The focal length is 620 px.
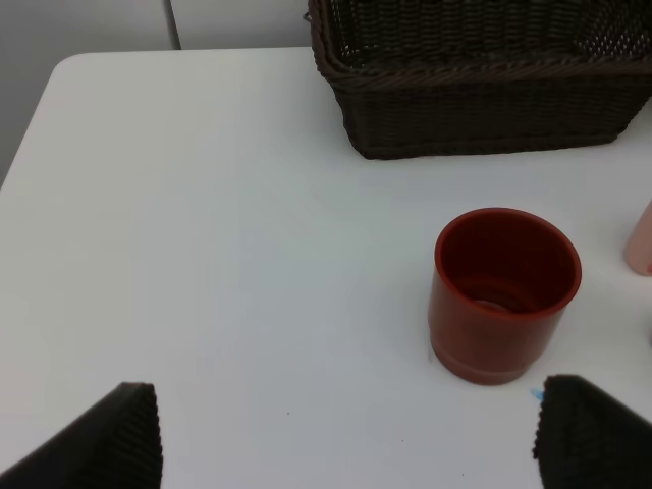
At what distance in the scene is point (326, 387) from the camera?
415mm

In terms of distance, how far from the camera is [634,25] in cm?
59.4

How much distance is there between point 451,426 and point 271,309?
15.0 centimetres

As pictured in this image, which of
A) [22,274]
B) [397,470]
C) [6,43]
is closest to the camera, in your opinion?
[397,470]

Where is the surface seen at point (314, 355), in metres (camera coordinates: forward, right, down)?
(0.430, -0.012, 0.074)

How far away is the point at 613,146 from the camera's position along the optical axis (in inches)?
22.86

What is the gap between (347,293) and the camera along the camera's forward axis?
465 mm

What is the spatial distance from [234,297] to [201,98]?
247 mm

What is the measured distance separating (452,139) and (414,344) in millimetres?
202

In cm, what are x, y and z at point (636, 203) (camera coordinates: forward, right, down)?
(53.6, 26.1, -3.9)

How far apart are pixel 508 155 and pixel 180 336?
33.4cm

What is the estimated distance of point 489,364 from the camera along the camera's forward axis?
15.38 inches

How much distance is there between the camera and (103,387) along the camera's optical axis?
1.349 ft

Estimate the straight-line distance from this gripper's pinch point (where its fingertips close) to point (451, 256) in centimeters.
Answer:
29.3

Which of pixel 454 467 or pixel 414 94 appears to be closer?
pixel 454 467

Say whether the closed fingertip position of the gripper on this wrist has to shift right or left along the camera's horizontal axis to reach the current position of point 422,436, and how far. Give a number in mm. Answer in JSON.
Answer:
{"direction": "right", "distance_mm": 54}

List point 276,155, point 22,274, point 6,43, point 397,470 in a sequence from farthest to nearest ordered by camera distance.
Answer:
point 6,43 → point 276,155 → point 22,274 → point 397,470

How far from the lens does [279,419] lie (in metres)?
0.401

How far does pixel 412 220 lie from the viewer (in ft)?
1.688

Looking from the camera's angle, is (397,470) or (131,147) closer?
(397,470)

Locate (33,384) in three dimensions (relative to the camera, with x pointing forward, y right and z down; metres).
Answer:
(0.410, -0.196, 0.089)

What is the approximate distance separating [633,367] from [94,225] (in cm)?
41.9

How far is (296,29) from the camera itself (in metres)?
0.700

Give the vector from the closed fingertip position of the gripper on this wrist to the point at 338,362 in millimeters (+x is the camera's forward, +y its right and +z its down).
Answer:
(303, 1, 49)

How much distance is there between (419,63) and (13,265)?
1.425 feet

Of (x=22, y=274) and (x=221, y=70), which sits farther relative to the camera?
(x=221, y=70)

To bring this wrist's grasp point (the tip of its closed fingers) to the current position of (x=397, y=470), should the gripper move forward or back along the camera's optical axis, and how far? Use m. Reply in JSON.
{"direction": "forward", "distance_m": 0.259}
